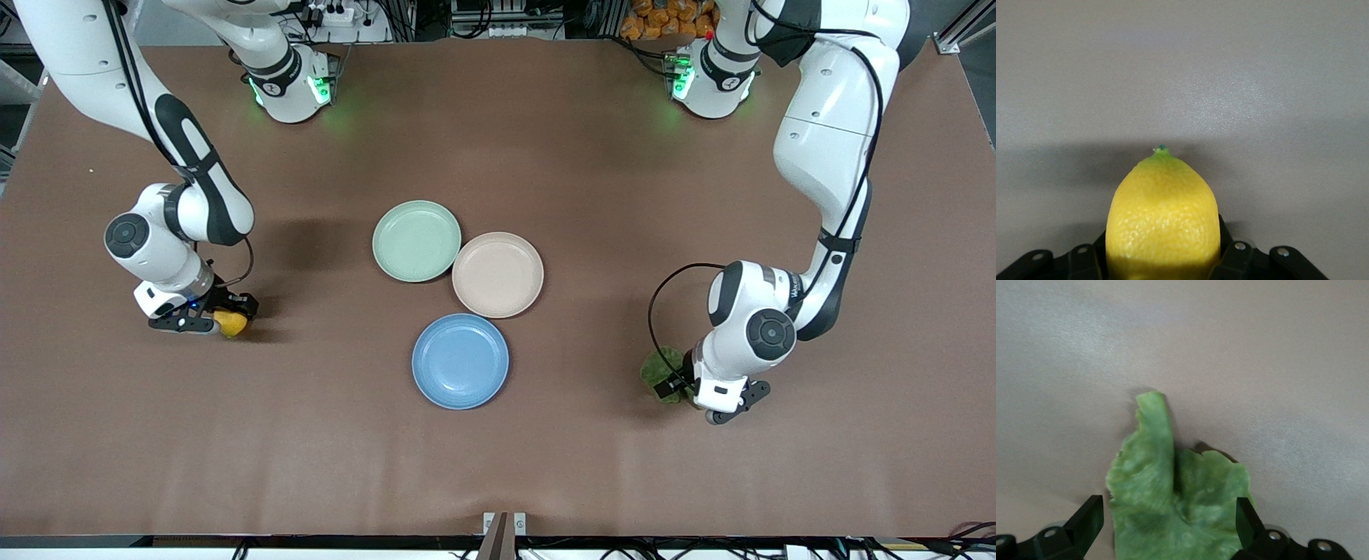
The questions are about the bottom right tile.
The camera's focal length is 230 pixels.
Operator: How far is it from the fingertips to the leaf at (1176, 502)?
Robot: 1.2cm
